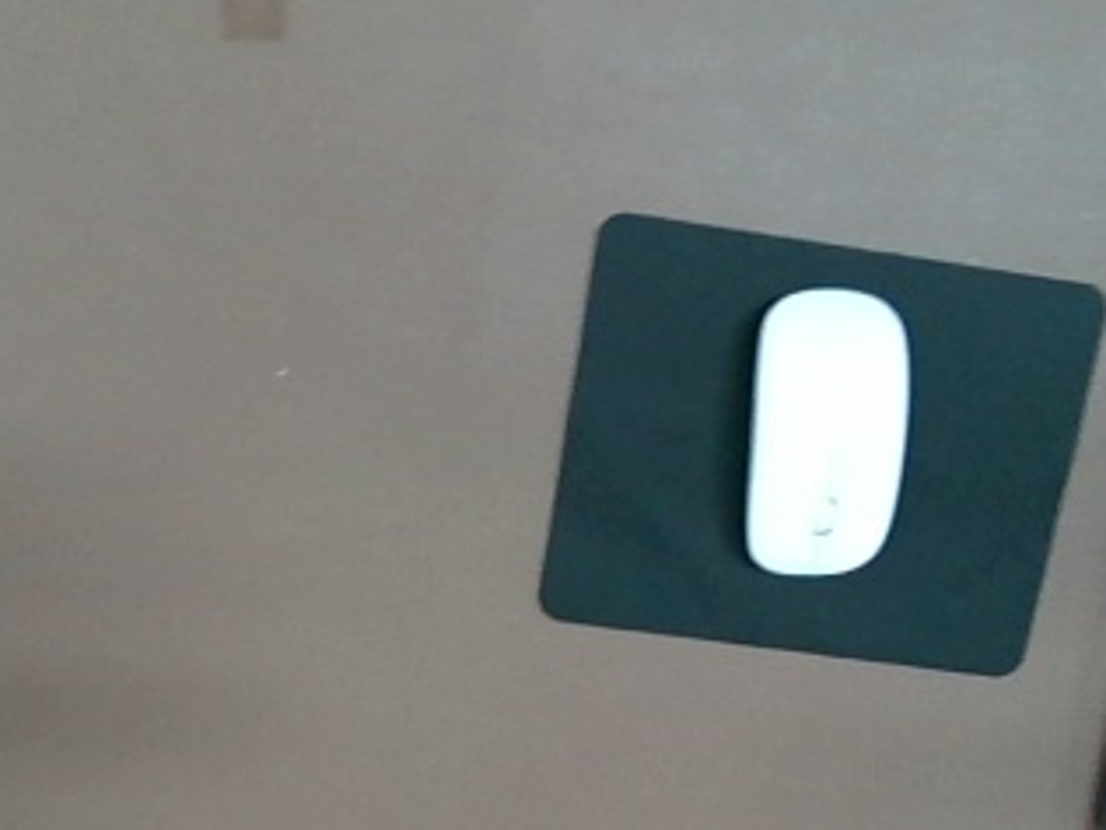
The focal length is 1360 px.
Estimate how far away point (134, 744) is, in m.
0.562
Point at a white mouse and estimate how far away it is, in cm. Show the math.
Location: (831, 383)
Edge pixels: (820, 577), (837, 287)
Span in pixels = √((837 - 820)² + (577 - 287)²) = 290 px
True span ≈ 11.3 cm
Depth = focal length · true span / span in pixels = 1360 · 11.3 / 290 = 53.0 cm
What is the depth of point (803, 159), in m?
0.521
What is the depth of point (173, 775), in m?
0.565
